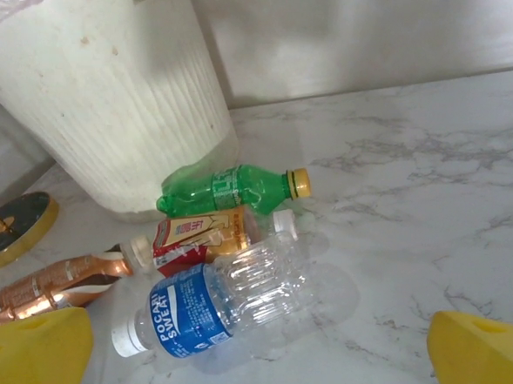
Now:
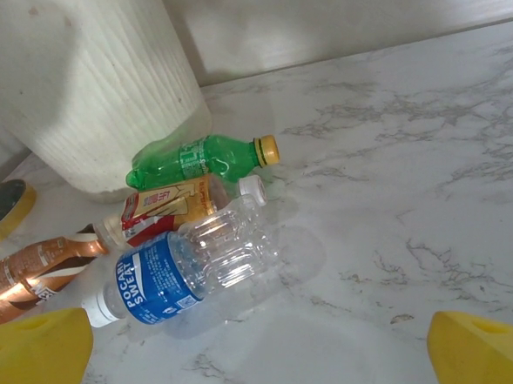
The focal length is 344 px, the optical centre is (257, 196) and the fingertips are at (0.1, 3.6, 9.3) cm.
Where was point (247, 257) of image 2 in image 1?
[283, 297]
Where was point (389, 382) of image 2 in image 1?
out of view
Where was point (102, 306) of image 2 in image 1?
[132, 336]
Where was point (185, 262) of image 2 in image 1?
[221, 298]
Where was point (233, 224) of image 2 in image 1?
[272, 263]
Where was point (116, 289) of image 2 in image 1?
[149, 321]
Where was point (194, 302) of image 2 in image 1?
[227, 338]
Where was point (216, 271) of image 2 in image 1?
[252, 308]
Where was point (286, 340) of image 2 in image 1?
out of view
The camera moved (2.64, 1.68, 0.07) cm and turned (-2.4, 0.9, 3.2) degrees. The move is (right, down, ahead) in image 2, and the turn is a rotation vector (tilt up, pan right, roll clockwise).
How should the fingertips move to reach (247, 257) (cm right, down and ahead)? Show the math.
Same point in image 1: (283, 297)
Lens distortion: small
Without the rotation = (283, 297) rotated by (2.4, -0.9, -3.2) degrees = (282, 280)
Shift in x = 282 - 247 = 35 px
Pixels from centre = 282 - 257 = 25 px
Depth = (focal length * move right - pixels from centre * move ahead) / shift = (344 * 2.64 - 25 * 0.07) / 35 = (908.16 - 1.75) / 35 = 906.41 / 35 = 25.9 cm
Right of the camera = (x - centre x) * depth / focal length = (247 - 257) * 25.9 / 344 = -0.8 cm
Down from the camera = (y - centre y) * depth / focal length = (257 - 196) * 25.9 / 344 = 4.6 cm
Offset = (right, down, depth) - fingertips = (-0.8, 4.6, 25.9) - (0.1, 3.6, 9.3) = (-0.9, 1.0, 16.6) cm
Between the fingers? no
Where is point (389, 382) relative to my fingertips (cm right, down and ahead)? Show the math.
Same point in image 1: out of view, so can't triangulate
Estimated depth ≈ 20.1 cm
Right of the camera ≈ 7.8 cm
Down from the camera ≈ 11.0 cm
Offset = (right, down, depth) - fingertips = (7.8, 11.0, 20.1) - (0.1, 3.6, 9.3) = (7.7, 7.4, 10.8) cm
Between the fingers? no
